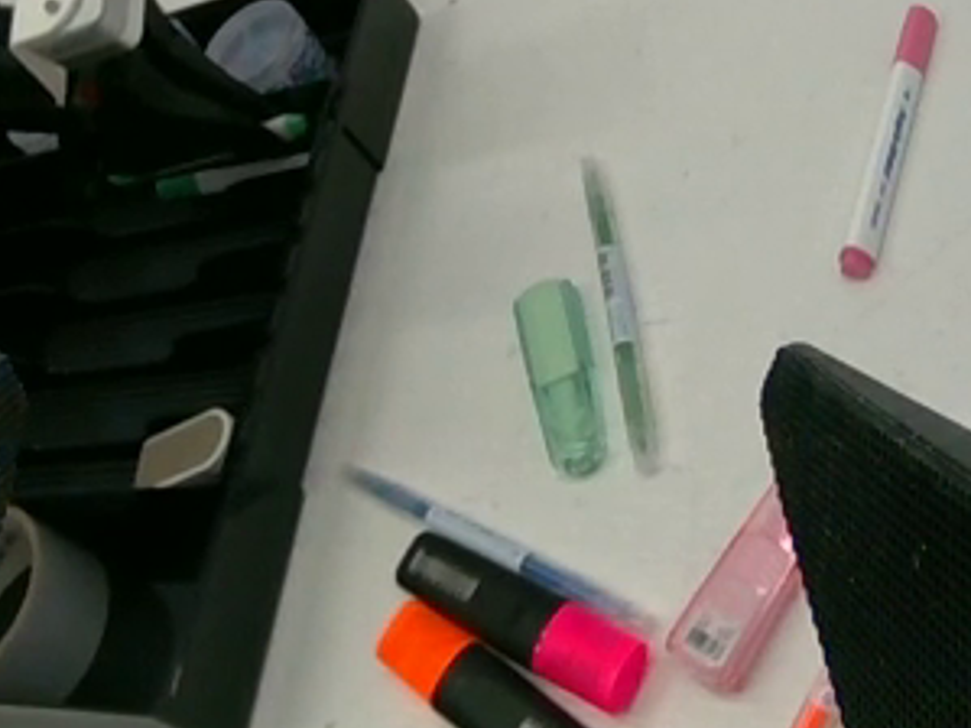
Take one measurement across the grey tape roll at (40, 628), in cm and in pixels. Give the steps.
True size ≈ 6.7 cm
Edge pixels: (20, 702), (64, 539)
Apparent size = √((64 − 20)² + (702 − 539)²) = 169 px
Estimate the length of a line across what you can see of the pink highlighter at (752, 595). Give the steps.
True size ≈ 2.5 cm
Edge pixels: (714, 570), (782, 615)
Apparent size = √((782 − 714)² + (615 − 570)²) = 82 px
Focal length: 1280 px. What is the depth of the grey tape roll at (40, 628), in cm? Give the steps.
Depth = focal length × true size / apparent size = 1280 × 6.7 / 169 = 50.7 cm
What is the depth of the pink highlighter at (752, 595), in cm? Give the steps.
Depth = focal length × true size / apparent size = 1280 × 2.5 / 82 = 39.0 cm
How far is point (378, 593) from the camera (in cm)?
49.2
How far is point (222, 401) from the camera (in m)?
0.582
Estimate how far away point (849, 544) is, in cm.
12.3
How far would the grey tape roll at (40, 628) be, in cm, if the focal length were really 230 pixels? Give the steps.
Depth = focal length × true size / apparent size = 230 × 6.7 / 169 = 9.1 cm
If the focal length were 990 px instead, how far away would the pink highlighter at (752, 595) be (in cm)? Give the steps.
Depth = focal length × true size / apparent size = 990 × 2.5 / 82 = 30.2 cm
